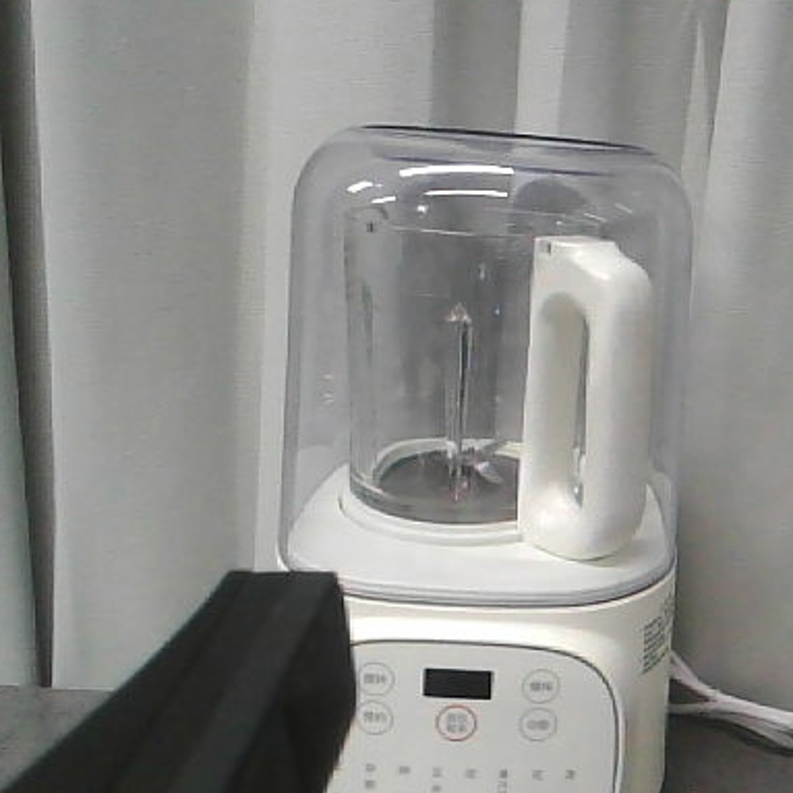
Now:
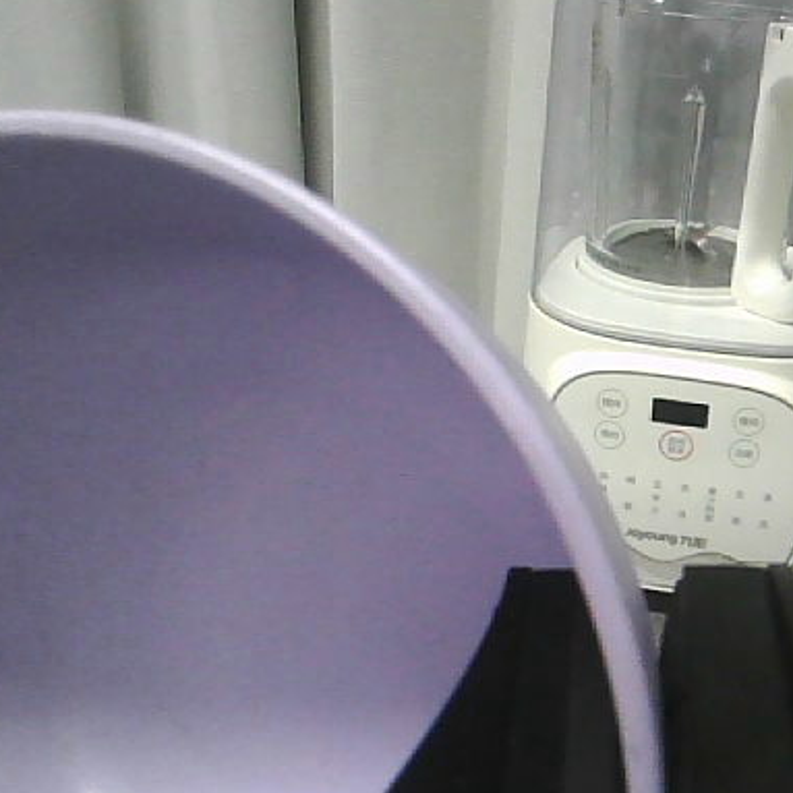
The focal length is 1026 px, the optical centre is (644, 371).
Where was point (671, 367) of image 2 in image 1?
[445, 630]
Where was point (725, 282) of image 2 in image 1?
[510, 514]
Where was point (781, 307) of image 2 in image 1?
[573, 543]
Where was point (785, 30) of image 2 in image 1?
[552, 244]
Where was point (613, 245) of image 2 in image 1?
[382, 476]
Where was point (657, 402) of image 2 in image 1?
[430, 673]
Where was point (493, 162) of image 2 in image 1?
[248, 381]
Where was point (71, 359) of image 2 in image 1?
out of view
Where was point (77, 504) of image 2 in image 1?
out of view
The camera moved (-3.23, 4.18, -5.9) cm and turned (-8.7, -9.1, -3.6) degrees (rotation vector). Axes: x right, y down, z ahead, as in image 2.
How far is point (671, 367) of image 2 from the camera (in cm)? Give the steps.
Match in image 1: (445, 630)
Lens distortion: small
Corrected for the turn = (445, 630) rotated by (8.7, 9.1, 3.6) degrees = (603, 458)
Parallax in y = 458 - 367 = 91 px
Pixels from centre = 458 - 371 = 87 px
Depth = (focal length * move down - pixels from centre * move ahead) / parallax = (1026 * 4.18 - 87 * (-5.9)) / 91 = (4288.68 - (-513.3)) / 91 = 4801.98 / 91 = 52.8 cm
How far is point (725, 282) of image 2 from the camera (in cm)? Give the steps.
Match in image 1: (510, 514)
Lens distortion: small
Corrected for the turn = (510, 514) rotated by (8.7, 9.1, 3.6) degrees = (671, 353)
Parallax in y = 353 - 282 = 71 px
Pixels from centre = 353 - 371 = -18 px
Depth = (focal length * move down - pixels from centre * move ahead) / parallax = (1026 * 4.18 - (-18) * (-5.9)) / 71 = (4288.68 - 106.2) / 71 = 4182.48 / 71 = 58.9 cm
